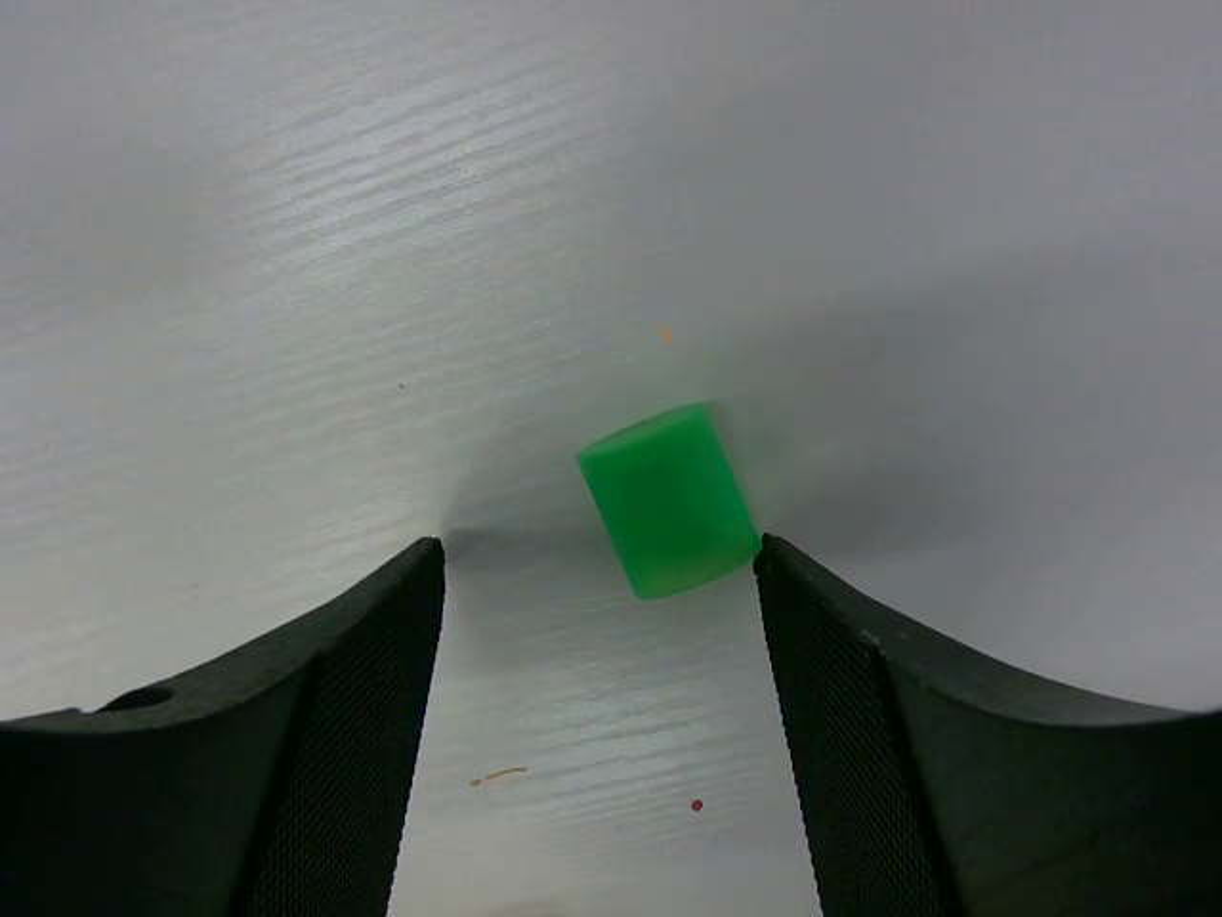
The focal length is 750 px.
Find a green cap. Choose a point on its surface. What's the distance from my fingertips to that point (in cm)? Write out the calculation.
Where the fingertips would meet: at (597, 565), depth ≈ 14.9 cm
Green cap: at (659, 476), depth ≈ 13.8 cm
Ahead = object depth − fingertip depth = 13.8 − 14.9 = -1.1 cm
Right of the fingertips ≈ 1.2 cm
Down from the fingertips ≈ -1.8 cm
Total distance = √(ahead² + right² + down²) = √((-1.1)² + 1.2² + (-1.8)²) = 2.4 cm
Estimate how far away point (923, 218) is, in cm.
13.8
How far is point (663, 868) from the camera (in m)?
0.171
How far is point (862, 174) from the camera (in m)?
0.136
